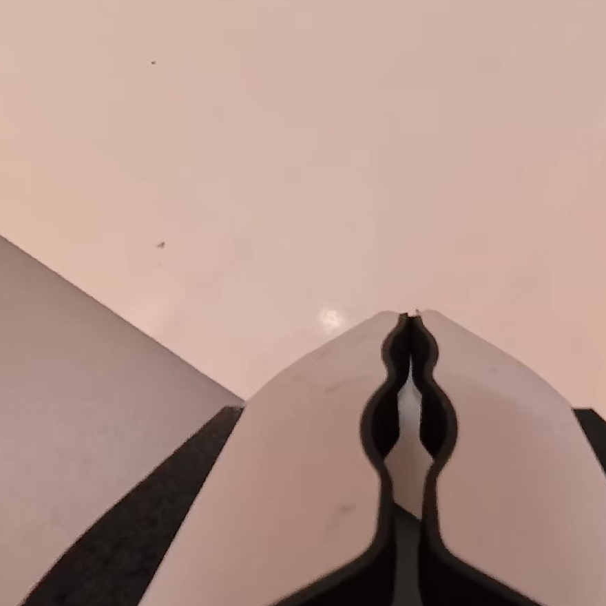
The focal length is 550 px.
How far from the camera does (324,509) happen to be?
0.243 feet

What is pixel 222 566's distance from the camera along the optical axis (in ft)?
0.225

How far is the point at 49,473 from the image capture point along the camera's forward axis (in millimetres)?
129

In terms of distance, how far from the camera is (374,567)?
6.6 cm

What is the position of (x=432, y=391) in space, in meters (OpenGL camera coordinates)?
(0.024, -0.016, -0.095)

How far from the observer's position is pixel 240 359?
0.455ft

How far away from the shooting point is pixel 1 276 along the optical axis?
139mm

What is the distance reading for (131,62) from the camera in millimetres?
156

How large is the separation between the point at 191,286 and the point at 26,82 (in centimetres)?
6.0

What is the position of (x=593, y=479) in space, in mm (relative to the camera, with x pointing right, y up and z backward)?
(42, -26, -72)

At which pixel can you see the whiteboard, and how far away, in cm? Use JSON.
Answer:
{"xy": [358, 62], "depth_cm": 16.5}

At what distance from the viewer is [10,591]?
0.399 ft
